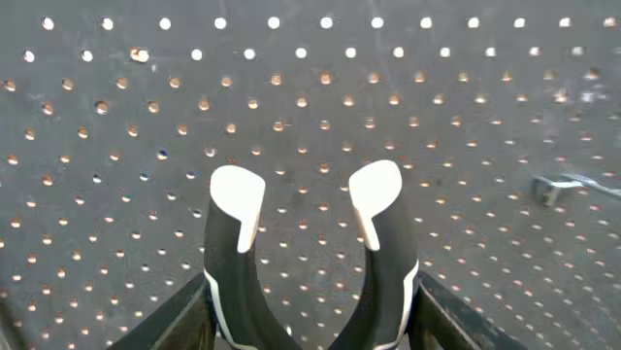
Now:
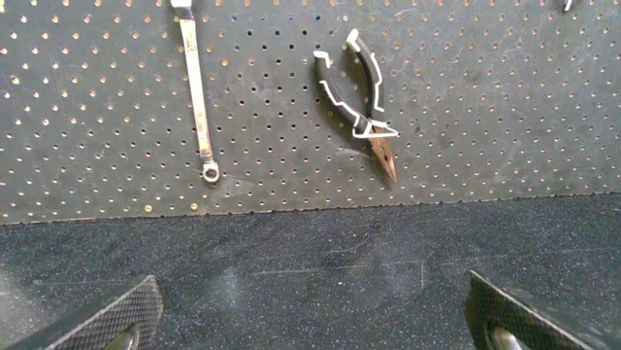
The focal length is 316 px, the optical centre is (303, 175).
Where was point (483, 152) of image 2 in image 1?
out of view
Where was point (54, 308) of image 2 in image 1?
out of view
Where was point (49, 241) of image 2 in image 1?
out of view
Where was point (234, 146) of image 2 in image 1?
out of view
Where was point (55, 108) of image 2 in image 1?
out of view
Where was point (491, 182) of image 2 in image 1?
out of view
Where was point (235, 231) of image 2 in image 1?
out of view
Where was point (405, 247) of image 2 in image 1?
out of view
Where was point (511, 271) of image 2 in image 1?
out of view
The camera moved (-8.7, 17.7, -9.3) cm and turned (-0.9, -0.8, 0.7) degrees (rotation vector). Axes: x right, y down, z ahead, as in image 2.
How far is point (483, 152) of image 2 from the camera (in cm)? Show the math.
Same point in image 1: out of view, so can't triangulate
Depth by eye ≈ 36.8 cm
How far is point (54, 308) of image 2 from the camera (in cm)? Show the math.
Same point in image 1: out of view, so can't triangulate
Depth by eye ≈ 26.5 cm
